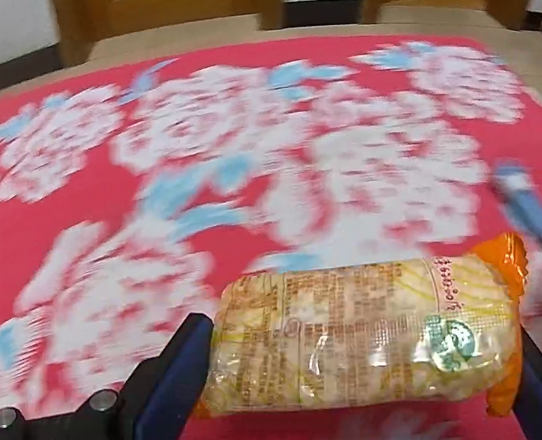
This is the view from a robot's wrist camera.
point (179, 199) z distance from camera:
229 mm
distance from point (108, 333) to point (111, 43):
1774 mm
shallower of point (399, 29) and point (37, 251):
Point (37, 251)
measured depth of point (111, 43):
1579 mm
spatial distance point (37, 251) to point (179, 199):
97 mm
more distant of point (108, 333) / point (160, 138):
Point (160, 138)
d(point (341, 197), point (160, 138)):
134 mm
range to point (341, 197):
222 mm
